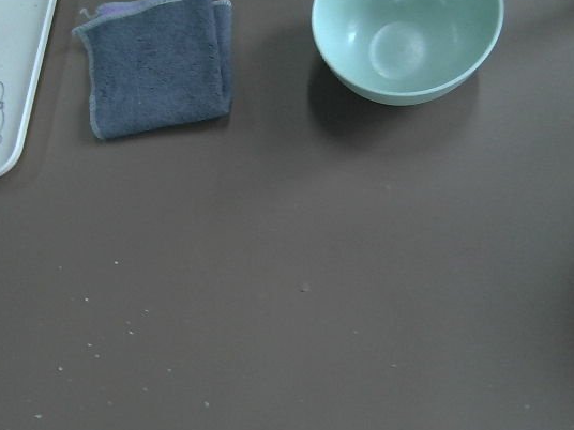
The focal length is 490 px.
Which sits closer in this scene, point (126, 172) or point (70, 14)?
point (126, 172)

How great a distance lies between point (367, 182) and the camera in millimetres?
390

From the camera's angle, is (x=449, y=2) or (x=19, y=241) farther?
(x=19, y=241)

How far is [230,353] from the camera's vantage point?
1.247ft

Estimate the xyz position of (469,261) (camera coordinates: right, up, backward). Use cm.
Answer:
(13.5, -3.4, -36.2)

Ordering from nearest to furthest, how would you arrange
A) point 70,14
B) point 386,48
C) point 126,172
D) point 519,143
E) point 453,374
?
1. point 453,374
2. point 519,143
3. point 386,48
4. point 126,172
5. point 70,14

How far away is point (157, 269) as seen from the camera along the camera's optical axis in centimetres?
40.6

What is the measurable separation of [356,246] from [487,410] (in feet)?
0.48

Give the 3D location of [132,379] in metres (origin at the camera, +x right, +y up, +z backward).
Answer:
(-0.122, -0.130, -0.390)

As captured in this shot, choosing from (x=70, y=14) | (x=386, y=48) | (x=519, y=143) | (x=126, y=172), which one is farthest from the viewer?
(x=70, y=14)

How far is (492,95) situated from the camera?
1.269ft

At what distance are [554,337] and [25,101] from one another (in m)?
0.49

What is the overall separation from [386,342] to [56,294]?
0.27 m

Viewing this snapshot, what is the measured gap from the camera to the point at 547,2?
39.6cm

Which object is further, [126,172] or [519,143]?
[126,172]

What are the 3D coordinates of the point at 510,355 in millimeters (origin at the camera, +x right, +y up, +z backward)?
(157, -99, -343)

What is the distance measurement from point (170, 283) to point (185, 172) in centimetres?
9.4

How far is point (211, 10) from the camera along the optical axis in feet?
1.44

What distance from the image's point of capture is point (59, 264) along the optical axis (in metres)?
0.42

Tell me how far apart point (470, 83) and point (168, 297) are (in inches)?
11.64

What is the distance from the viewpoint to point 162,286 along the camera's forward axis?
40.3cm

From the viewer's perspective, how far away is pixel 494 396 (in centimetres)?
33.9

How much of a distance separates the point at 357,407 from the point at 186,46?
0.33 metres
